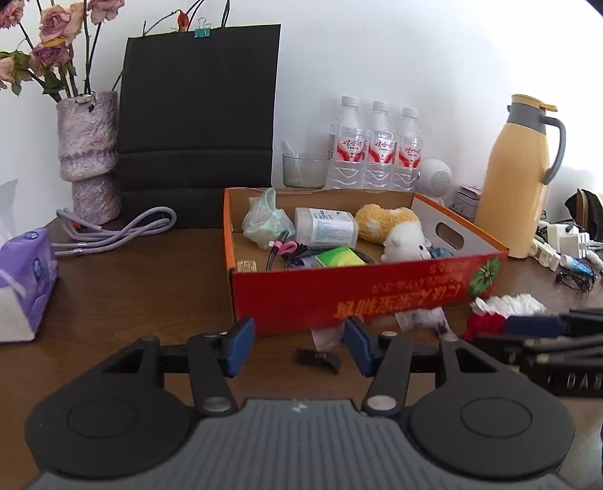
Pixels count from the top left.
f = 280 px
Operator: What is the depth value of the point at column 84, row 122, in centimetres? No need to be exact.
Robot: 32 centimetres
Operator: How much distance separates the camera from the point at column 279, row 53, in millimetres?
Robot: 420 millimetres
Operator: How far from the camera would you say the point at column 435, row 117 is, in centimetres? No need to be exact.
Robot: 51 centimetres
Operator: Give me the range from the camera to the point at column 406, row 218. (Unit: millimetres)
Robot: 382 millimetres
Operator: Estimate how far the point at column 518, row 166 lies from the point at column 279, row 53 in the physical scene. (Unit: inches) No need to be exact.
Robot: 19 inches
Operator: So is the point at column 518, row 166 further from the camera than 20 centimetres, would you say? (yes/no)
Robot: Yes
